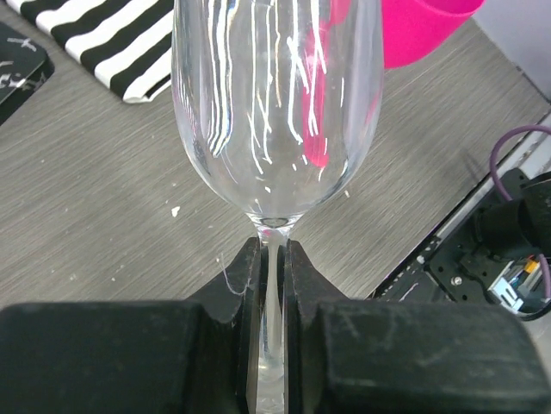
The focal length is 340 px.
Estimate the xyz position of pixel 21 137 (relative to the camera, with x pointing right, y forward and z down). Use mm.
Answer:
(-240, 315, -67)

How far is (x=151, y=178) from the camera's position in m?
0.333

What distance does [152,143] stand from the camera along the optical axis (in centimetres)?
34.2

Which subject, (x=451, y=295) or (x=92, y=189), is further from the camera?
(x=451, y=295)

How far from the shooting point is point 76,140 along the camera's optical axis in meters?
0.326

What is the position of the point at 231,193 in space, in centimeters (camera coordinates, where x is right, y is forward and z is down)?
(-1.4, 10.9, -0.5)

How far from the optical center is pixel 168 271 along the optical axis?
1.034ft

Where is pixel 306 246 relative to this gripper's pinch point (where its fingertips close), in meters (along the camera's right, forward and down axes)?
(0.035, 0.202, 0.022)

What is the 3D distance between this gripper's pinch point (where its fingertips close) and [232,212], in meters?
0.198

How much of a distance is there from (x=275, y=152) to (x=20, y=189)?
309 millimetres

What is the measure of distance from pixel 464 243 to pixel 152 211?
343 mm

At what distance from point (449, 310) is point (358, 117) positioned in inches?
3.32

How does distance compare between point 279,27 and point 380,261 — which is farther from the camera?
point 380,261

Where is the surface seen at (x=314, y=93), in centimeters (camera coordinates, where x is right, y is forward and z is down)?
(1.1, 9.7, -3.3)

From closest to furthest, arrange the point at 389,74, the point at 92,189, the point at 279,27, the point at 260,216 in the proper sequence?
1. the point at 279,27
2. the point at 260,216
3. the point at 92,189
4. the point at 389,74

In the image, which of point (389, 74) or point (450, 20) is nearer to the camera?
point (450, 20)

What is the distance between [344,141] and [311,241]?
25.1cm

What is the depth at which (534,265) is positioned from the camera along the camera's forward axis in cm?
41.4

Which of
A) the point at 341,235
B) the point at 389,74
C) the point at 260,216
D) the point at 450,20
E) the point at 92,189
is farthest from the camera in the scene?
the point at 389,74

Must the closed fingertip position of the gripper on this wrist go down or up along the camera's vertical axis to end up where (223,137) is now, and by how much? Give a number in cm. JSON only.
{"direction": "up", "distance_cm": 3.8}

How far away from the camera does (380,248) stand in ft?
1.209

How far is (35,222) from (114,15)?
0.229 m

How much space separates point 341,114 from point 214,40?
4.2 centimetres

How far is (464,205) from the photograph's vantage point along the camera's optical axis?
0.406m

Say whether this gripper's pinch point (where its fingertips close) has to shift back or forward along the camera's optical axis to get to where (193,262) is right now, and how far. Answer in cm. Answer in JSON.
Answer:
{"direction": "forward", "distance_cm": 17.2}

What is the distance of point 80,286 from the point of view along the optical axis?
0.296 m

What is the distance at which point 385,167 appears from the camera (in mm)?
396
